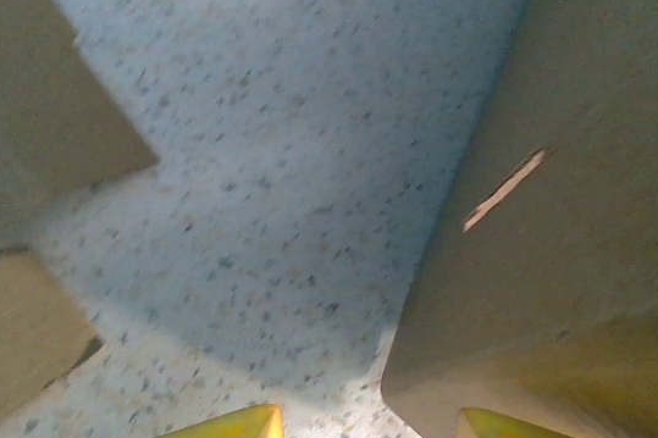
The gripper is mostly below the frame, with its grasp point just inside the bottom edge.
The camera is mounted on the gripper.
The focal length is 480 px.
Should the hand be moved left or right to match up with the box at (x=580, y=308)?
right
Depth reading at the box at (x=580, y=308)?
0.065 m
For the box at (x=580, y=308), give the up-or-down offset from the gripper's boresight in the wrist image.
0.037 m up
